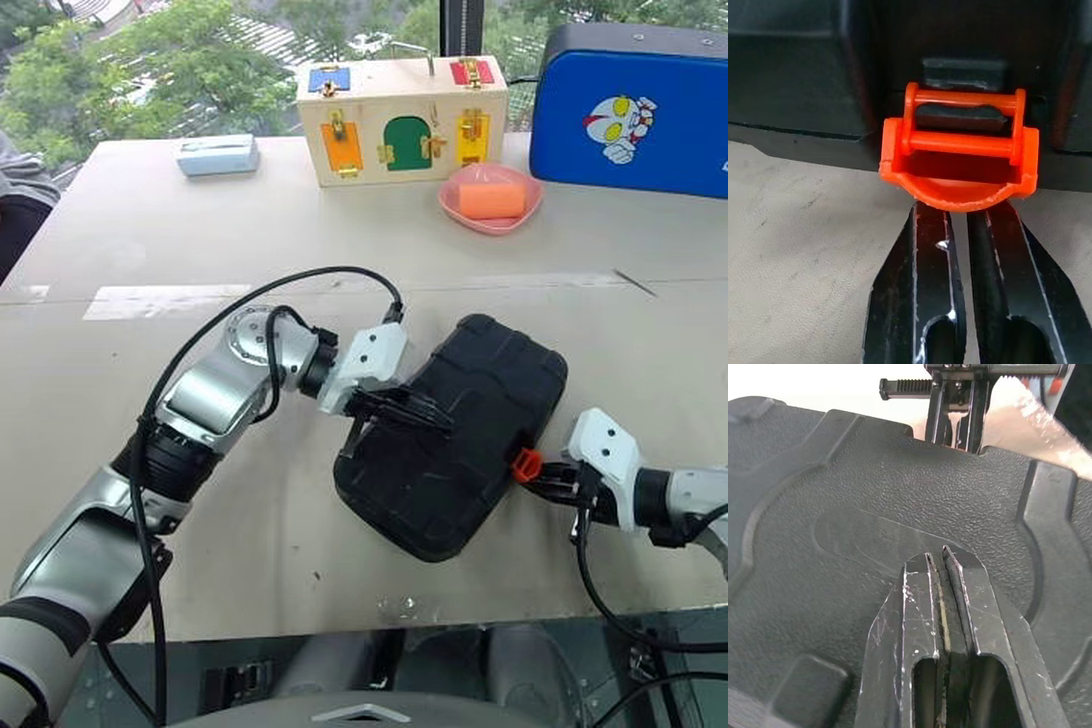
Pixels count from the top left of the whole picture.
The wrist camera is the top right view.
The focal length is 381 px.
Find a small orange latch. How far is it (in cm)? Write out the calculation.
Location: (959, 151)
Opposite edges: (881, 143), (1039, 153)
Size in pixels = √((1039 - 881)² + (153 - 143)²) = 158 px
Actual size ≈ 2.8 cm
Distance = focal length · actual size / size in pixels = 381 · 2.8 / 158 = 6.8 cm
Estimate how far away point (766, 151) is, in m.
0.116
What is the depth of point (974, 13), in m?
0.061
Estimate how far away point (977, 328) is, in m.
0.071
